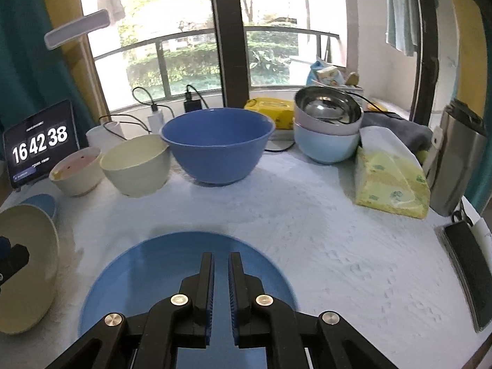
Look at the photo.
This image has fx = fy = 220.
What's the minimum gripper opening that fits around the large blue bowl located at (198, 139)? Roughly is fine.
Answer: 5 inches.
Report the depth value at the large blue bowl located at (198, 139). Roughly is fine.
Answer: 14 inches.
